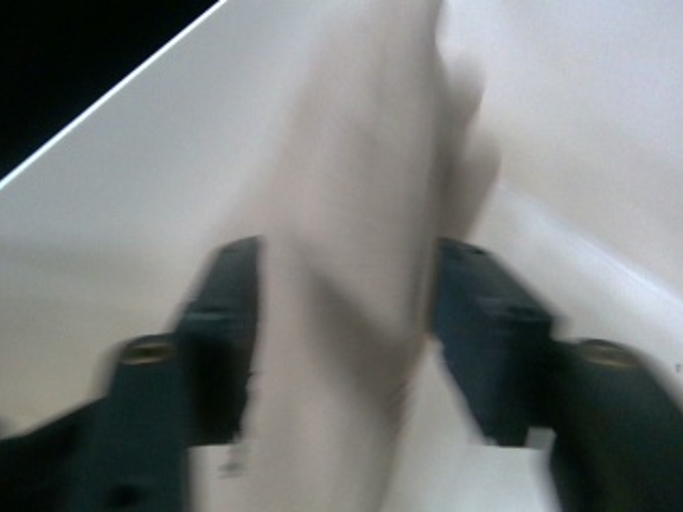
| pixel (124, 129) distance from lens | 0.17 metres |
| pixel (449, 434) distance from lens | 0.21 metres |
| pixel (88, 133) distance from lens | 0.16 metres |
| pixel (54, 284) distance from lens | 0.19 metres |
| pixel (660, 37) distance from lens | 0.14 metres |
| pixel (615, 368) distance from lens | 0.07 metres |
